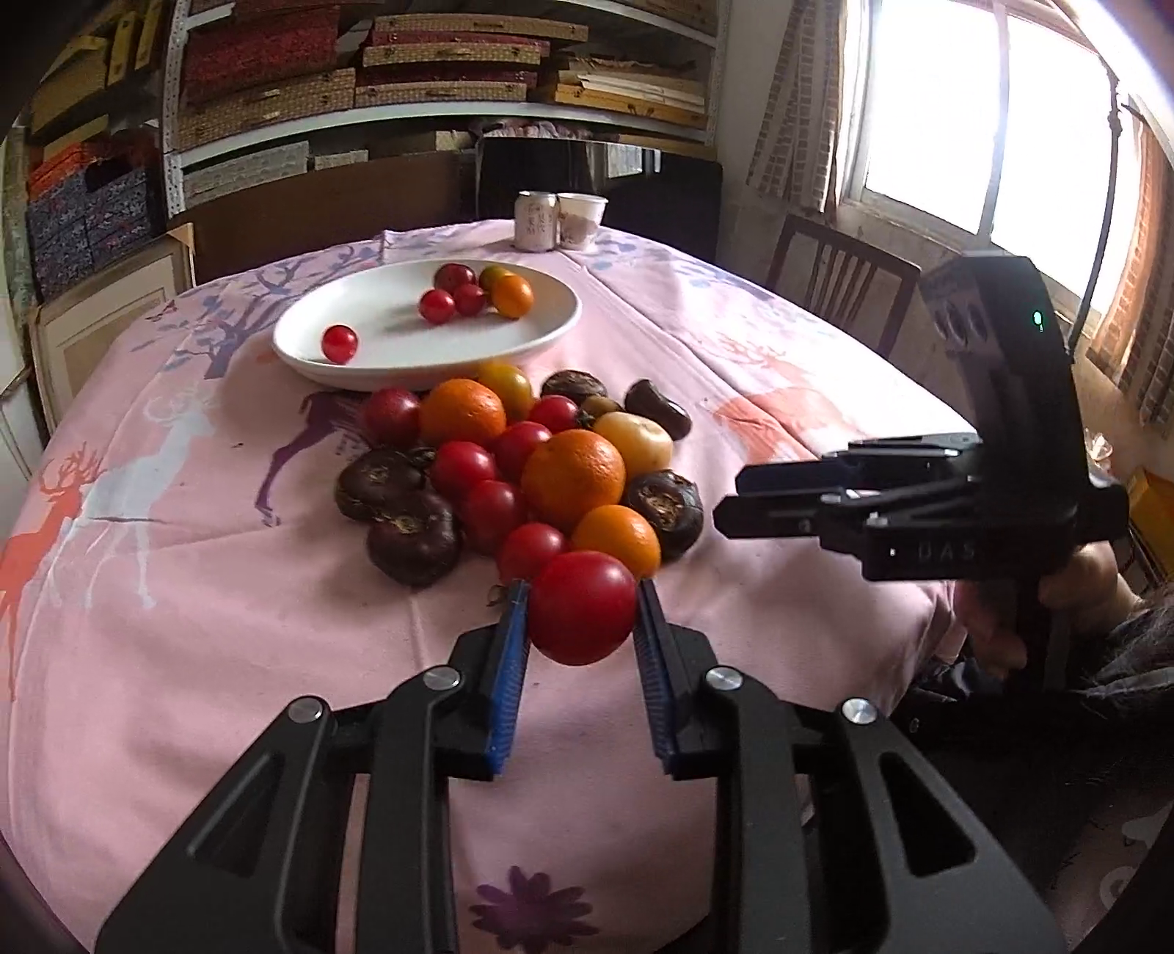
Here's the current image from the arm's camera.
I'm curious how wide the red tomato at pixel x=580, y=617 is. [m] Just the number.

0.027

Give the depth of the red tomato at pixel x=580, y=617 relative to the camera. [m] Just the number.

0.105

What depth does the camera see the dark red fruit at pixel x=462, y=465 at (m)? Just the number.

0.204

